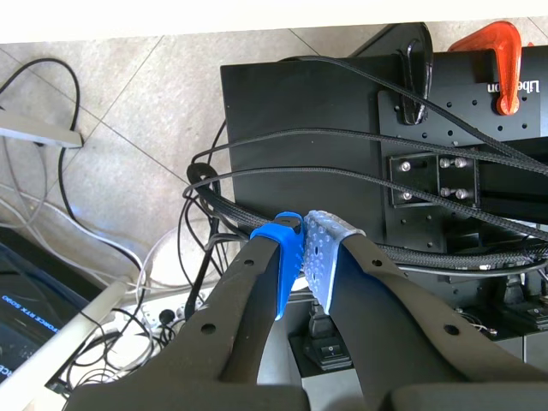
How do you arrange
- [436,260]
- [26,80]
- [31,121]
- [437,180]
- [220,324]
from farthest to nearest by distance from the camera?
[26,80], [31,121], [437,180], [436,260], [220,324]

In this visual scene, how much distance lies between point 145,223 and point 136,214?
0.030 m

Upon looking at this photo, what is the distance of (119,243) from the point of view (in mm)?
800

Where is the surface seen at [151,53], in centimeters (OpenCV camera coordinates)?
(-28.2, -36.1, 75.9)

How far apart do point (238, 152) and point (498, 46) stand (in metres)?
0.291

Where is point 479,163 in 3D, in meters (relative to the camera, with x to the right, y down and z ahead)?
(0.185, -0.044, 0.303)

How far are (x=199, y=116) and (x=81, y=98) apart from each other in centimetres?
26.4

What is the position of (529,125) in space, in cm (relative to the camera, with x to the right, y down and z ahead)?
(28.0, -9.6, 36.8)

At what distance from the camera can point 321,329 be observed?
0.346 metres

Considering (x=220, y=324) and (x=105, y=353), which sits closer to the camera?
(x=220, y=324)

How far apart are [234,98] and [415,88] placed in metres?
0.180

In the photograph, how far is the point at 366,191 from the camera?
36.0 cm

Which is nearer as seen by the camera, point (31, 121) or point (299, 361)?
point (299, 361)

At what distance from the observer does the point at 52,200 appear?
76.5 cm

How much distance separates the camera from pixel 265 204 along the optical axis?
1.137ft

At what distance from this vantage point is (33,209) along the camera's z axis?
0.757 meters

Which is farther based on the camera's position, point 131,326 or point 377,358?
point 131,326

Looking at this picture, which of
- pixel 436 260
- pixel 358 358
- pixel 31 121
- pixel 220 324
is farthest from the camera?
pixel 31 121

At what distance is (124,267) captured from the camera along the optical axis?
809mm

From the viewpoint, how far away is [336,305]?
10.7 cm

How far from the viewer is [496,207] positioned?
0.294 metres

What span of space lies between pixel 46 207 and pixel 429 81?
2.682 ft

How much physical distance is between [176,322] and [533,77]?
0.818 m
